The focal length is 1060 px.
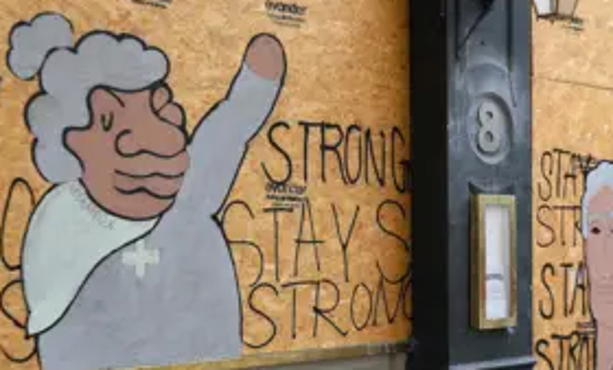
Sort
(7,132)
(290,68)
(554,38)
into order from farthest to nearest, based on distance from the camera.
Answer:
(554,38) > (290,68) > (7,132)

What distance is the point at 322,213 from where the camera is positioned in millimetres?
5796

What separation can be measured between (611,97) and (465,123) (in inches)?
68.9

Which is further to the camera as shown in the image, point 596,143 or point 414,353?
point 596,143

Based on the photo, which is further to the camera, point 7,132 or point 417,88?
point 417,88

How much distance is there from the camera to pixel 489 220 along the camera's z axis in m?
6.28

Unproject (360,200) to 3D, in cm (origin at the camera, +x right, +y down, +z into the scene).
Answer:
(31, 9, 599)

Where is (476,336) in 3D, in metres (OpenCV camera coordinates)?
(1.00, 0.89, 6.17)

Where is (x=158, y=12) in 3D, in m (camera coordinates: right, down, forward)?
(-0.70, -0.83, 5.20)

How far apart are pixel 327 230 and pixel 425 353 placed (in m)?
0.98

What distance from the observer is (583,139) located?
281 inches

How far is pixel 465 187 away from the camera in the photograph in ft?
20.3

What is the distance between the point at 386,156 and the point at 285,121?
771mm

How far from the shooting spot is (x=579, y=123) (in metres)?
7.12

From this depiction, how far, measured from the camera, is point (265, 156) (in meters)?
5.56

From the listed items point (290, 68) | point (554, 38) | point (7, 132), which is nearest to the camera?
point (7, 132)

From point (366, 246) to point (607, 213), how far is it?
222 centimetres

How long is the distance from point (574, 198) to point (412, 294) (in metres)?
1.56

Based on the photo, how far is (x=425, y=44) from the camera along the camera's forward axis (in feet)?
20.4

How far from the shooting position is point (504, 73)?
21.2 feet

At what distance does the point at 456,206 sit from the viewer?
611 centimetres

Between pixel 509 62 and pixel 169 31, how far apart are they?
2.29m

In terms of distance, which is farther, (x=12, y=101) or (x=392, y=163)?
(x=392, y=163)
